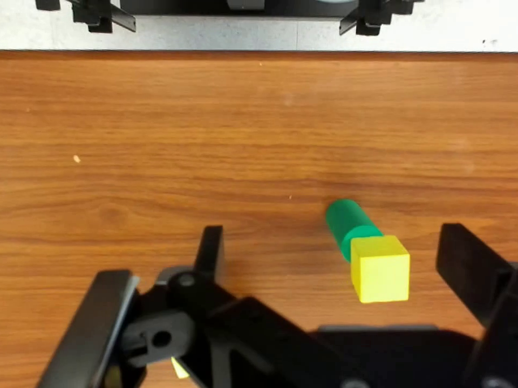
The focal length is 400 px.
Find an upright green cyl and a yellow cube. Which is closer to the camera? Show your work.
Upright green cyl: at (351, 223), depth: about 27.2 cm
Yellow cube: at (382, 273), depth: about 23.8 cm
Compare the depths: 23.8 < 27.2
Closer: yellow cube
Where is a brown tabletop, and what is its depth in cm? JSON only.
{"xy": [223, 134], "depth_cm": 30.4}
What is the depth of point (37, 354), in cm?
34.8
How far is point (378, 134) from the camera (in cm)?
30.5
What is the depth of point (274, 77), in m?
0.293
